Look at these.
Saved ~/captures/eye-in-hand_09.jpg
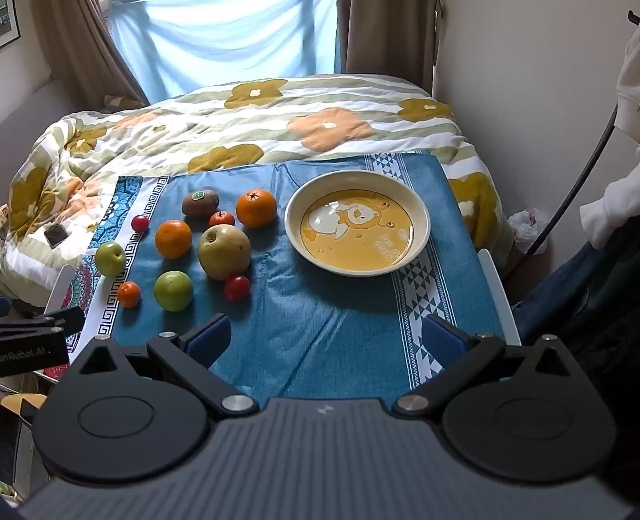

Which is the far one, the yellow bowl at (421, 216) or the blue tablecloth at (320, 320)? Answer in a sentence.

Checking the yellow bowl at (421, 216) against the blue tablecloth at (320, 320), the farther from the camera turns out to be the yellow bowl.

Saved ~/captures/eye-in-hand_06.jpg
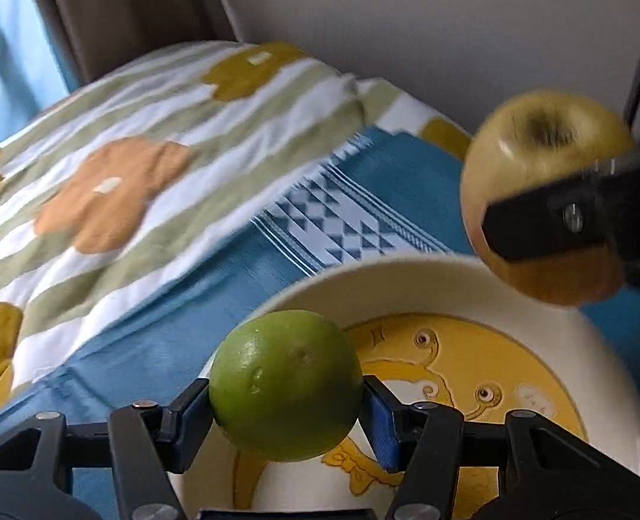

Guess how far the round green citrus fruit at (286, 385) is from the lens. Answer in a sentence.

The depth of the round green citrus fruit at (286, 385) is 11.5 cm.

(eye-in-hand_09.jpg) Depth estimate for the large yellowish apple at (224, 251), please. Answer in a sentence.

The camera sees the large yellowish apple at (224, 251) at a depth of 35.7 cm.

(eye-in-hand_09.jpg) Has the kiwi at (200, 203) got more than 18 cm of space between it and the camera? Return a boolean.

True

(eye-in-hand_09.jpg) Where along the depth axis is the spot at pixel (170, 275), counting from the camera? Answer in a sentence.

The z-distance from the camera to the spot at pixel (170, 275) is 34.5 cm.

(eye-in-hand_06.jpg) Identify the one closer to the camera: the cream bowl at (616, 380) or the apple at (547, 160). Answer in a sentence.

From the camera's viewpoint, the closer of the cream bowl at (616, 380) and the apple at (547, 160) is the apple.

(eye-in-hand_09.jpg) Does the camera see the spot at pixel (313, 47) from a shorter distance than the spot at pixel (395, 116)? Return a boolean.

False

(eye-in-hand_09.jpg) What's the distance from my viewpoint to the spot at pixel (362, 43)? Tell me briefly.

The depth of the spot at pixel (362, 43) is 128.0 cm.

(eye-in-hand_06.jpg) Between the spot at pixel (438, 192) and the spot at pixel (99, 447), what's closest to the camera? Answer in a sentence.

From the camera's viewpoint, the closer of the spot at pixel (438, 192) and the spot at pixel (99, 447) is the spot at pixel (99, 447).

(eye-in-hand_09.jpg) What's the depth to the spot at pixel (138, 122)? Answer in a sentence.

The camera depth at the spot at pixel (138, 122) is 108.3 cm.

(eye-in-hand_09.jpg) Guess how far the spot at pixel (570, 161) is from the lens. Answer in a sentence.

The spot at pixel (570, 161) lies at roughly 60.6 cm from the camera.

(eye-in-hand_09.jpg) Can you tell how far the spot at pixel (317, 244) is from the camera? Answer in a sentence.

The estimated depth of the spot at pixel (317, 244) from the camera is 41.7 cm.

